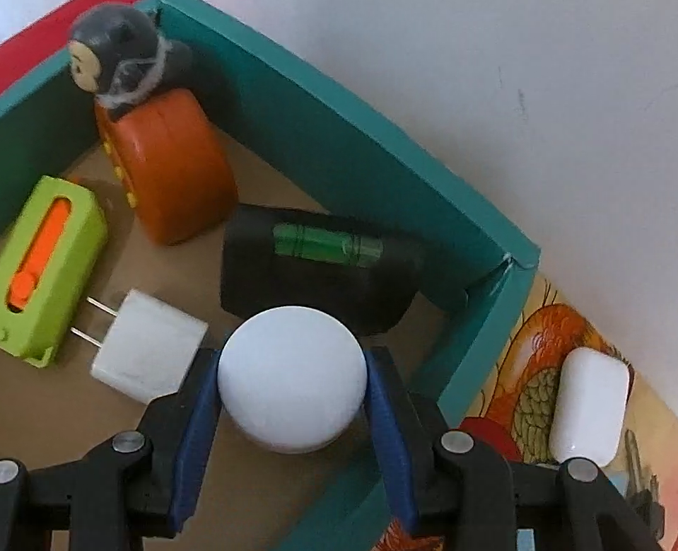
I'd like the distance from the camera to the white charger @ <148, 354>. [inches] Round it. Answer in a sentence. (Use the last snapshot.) From where the picture was taken, the white charger @ <148, 354> is about 5 inches away.
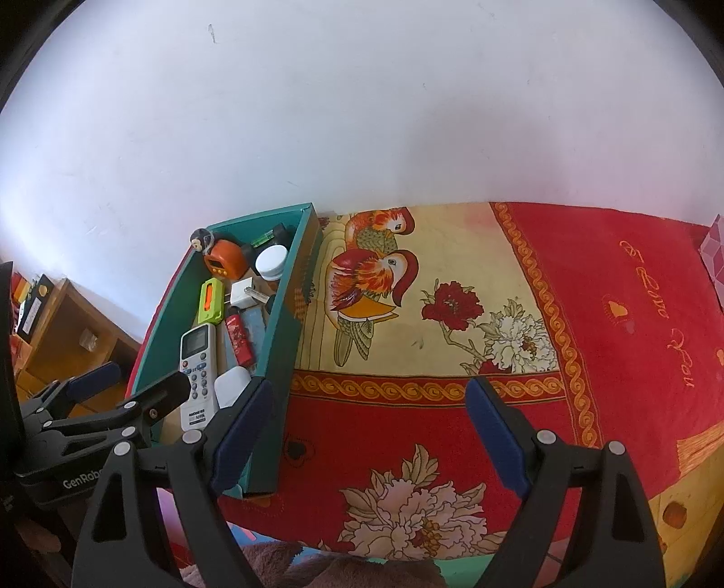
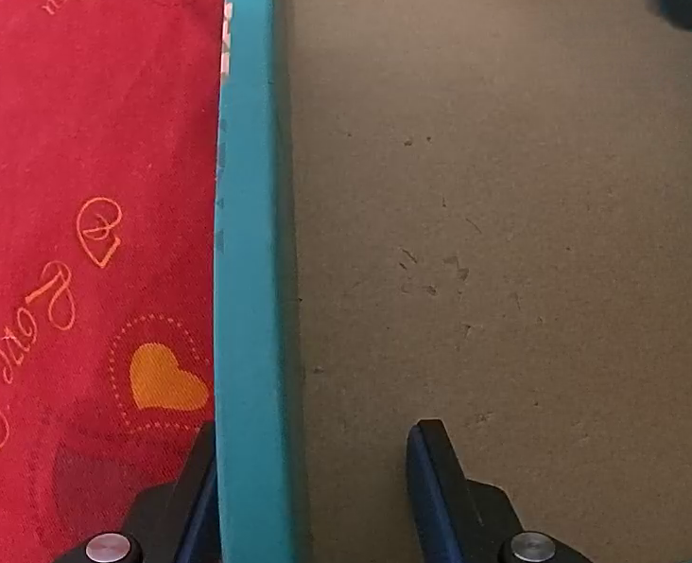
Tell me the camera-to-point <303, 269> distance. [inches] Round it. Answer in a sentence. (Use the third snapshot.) The camera is separated from point <303, 269> by 6 inches.
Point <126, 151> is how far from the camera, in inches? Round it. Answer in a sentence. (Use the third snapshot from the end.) Point <126, 151> is at a depth of 5 inches.
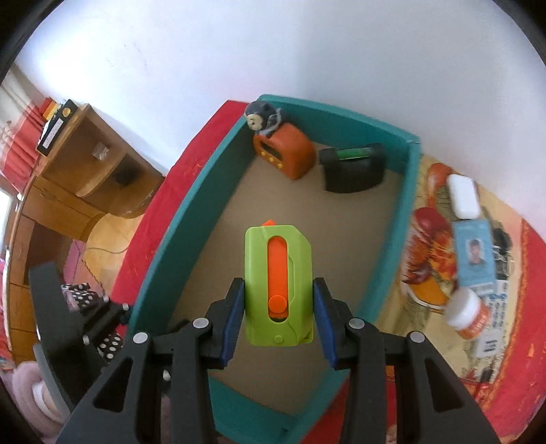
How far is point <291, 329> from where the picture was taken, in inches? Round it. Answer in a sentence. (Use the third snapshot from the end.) The distance between the lens and point <291, 329> is 10 inches.
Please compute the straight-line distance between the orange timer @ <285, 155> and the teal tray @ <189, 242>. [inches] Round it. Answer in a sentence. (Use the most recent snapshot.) Measured in 3D, the distance from the orange timer @ <285, 155> to the teal tray @ <189, 242> is 5 inches.
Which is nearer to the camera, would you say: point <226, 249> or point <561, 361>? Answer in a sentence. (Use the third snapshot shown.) Of point <561, 361> and point <226, 249>, the one nearer the lens is point <226, 249>.
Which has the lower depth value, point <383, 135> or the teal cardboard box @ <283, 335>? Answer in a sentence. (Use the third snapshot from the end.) Point <383, 135> and the teal cardboard box @ <283, 335> differ in depth, and the closer of them is the teal cardboard box @ <283, 335>.
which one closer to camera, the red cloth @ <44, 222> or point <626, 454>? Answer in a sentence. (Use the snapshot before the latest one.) Looking at the red cloth @ <44, 222> and point <626, 454>, the camera sits closer to point <626, 454>.
